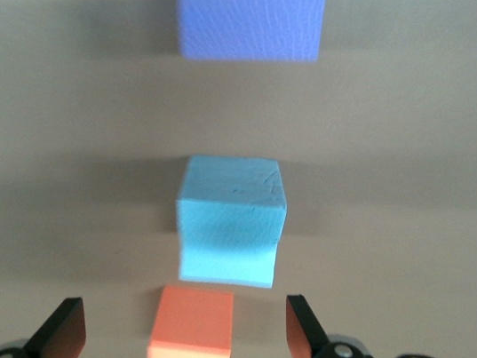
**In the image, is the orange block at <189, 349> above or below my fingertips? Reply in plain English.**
In the image, the orange block at <189, 349> is below the fingertips.

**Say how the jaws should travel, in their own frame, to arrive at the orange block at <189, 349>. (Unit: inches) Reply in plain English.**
Go 0.1 in to the left, 3.3 in down and 3.5 in forward.

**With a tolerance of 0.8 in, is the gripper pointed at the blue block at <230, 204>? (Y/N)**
N.

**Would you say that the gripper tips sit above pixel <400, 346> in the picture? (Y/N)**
Y.

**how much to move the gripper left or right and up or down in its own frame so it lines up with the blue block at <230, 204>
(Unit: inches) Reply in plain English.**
The in-plane displacement from the gripper axis to the blue block at <230, 204> amounts to 0.9 in to the right and 1.6 in up.

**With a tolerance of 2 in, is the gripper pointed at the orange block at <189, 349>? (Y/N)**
N.

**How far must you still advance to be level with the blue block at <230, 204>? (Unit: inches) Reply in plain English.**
1.2 in ahead.

